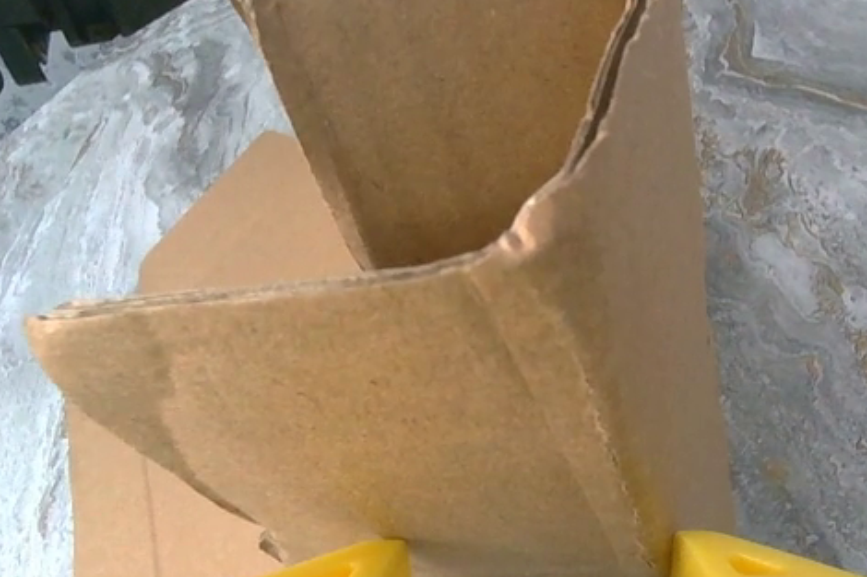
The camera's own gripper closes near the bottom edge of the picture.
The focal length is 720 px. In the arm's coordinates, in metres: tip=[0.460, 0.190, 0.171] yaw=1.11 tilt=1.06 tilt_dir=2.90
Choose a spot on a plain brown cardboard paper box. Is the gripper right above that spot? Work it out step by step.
Plain brown cardboard paper box: at (495, 400)
Going straight down, the gripper lands at: (540, 568)
Error right in the picture ≈ 0.008 m (measured in the arm's xy plane; from this camera angle, the point appears left of the landing spot)
Error up in the picture ≈ 0.008 m
Picture right, in the arm's axes = (cos(yaw), sin(yaw)) = (cos(1.11), sin(1.11)) = (0.445, 0.896)
Picture up, in the arm's axes = (-sin(yaw), cos(yaw)) = (-0.896, 0.445)
Move = error right * picture right + error up * picture up = 0.008 * (0.445, 0.896) + 0.008 * (-0.896, 0.445) = (-0.004, 0.011) m
Target = tip + move = (0.460, 0.190) + (-0.004, 0.011) = (0.456, 0.201) m
Length of the move = sqrt((-0.004)^2 + 0.011^2) = 0.012 m
Lined up (within 0.02 m)? 0.012 < 0.02, so yes
